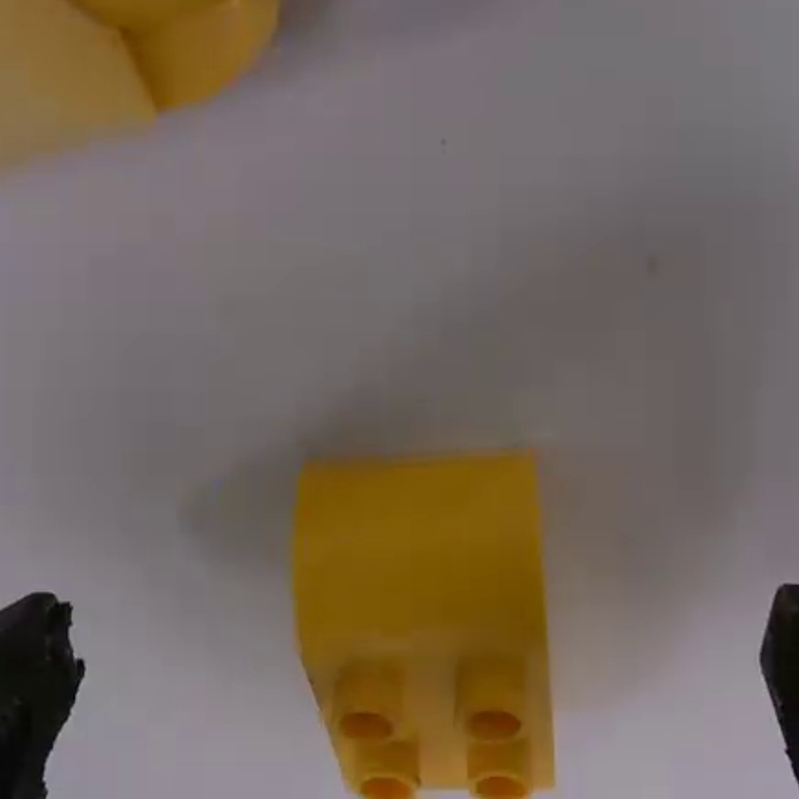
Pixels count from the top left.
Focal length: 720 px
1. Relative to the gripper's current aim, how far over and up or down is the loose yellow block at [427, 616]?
0.0 in right, 0.4 in up
